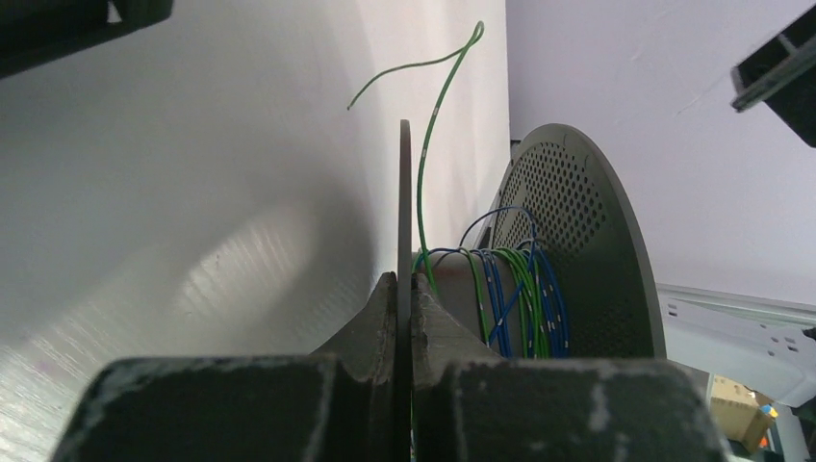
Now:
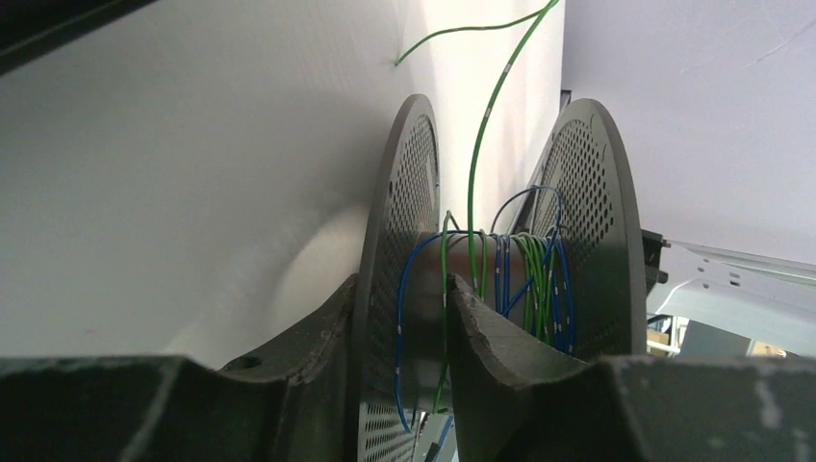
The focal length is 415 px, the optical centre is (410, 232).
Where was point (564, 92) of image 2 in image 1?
[514, 142]
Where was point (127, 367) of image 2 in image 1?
on the gripper
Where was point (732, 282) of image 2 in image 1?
[670, 313]
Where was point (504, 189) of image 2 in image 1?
[457, 227]
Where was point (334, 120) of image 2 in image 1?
[287, 153]
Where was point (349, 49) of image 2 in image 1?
[300, 93]
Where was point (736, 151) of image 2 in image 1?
[671, 194]
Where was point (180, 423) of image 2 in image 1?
on the gripper
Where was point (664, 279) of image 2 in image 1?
hidden
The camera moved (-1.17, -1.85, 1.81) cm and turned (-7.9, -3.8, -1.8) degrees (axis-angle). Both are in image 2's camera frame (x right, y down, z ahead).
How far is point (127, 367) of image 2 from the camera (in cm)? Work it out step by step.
Match in image 1: it moves with the camera, so can't triangulate
Estimated depth ≈ 3.3 cm
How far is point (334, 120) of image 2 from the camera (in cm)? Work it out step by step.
Match in image 1: (287, 153)
Lens distortion: small
With the camera's turn undone = (287, 153) rotated by (7.9, 3.8, 1.8) degrees = (316, 90)
Shift in y = 90 - 120 = -30 px
Pixels from centre = 90 - 232 = -142 px
Depth = (focal length × move down - pixels from centre × move ahead) / shift = (415 × (-1.85) - (-142) × 1.81) / (-30) = (-767.75 - (-257.02)) / (-30) = -510.73 / (-30) = 17.0 cm
